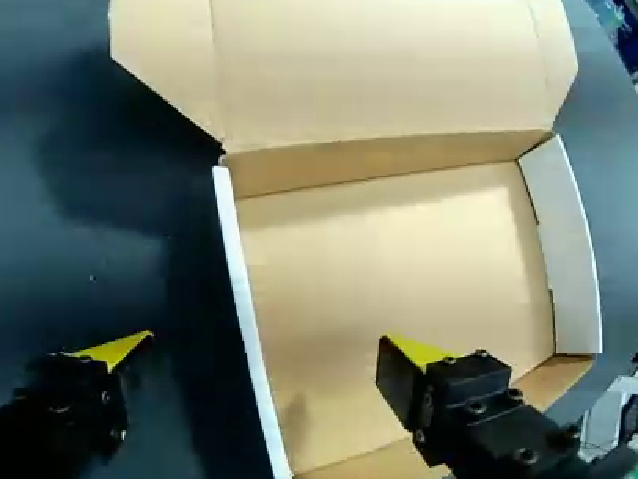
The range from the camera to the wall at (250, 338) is 9.4 cm.
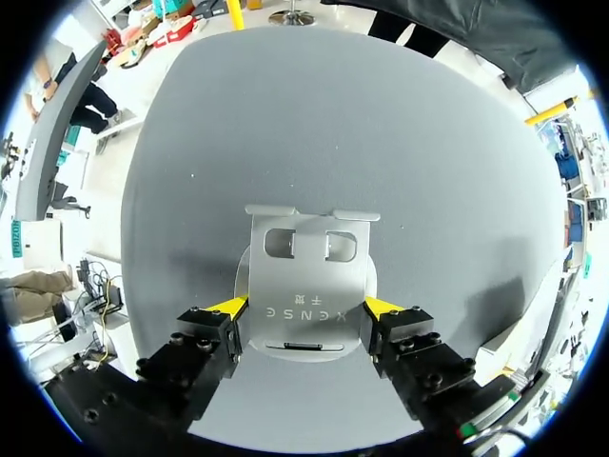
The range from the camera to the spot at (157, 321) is 16.3 cm.
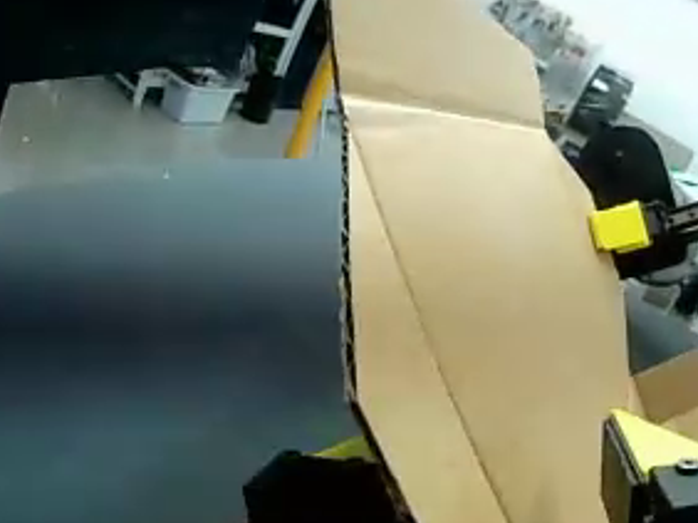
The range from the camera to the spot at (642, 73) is 396.4 cm.
